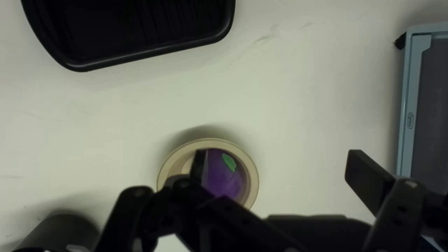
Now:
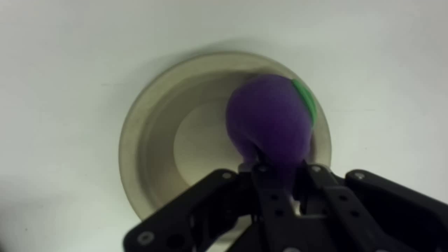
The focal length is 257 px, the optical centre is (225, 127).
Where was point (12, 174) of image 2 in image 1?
[104, 187]
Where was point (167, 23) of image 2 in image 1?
[186, 113]
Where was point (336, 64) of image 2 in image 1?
[272, 130]
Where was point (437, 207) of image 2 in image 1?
on the gripper
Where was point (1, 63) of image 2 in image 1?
[100, 133]
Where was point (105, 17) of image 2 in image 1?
[154, 111]
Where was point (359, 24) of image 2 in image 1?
[284, 111]
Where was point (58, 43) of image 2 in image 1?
[129, 123]
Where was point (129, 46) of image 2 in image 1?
[166, 124]
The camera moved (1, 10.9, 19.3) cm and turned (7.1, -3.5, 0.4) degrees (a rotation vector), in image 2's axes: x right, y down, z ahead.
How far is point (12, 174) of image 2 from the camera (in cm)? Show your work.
Match in image 1: (104, 187)
Lens distortion: small
Without the rotation = (104, 187) rotated by (-7.1, 3.5, -0.4) degrees = (119, 220)
Parallax in x = 119 - 12 = 107 px
Pixels from centre = 119 - 225 = -106 px
Depth = (focal length × move right - pixels from centre × move ahead) / parallax = (257 × 1 - (-106) × 19.3) / 107 = (257 - (-2045.8)) / 107 = 2302.8 / 107 = 21.5 cm
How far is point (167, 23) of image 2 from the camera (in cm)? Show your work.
Match in image 1: (186, 113)
Lens distortion: small
Without the rotation = (186, 113) rotated by (-7.1, 3.5, -0.4) degrees = (202, 145)
Parallax in y = 145 - 23 = 122 px
Pixels from centre = 145 - 127 = 18 px
Depth = (focal length × move down - pixels from centre × move ahead) / parallax = (257 × 10.9 - 18 × 19.3) / 122 = (2801.3 - 347.4) / 122 = 2453.9 / 122 = 20.1 cm
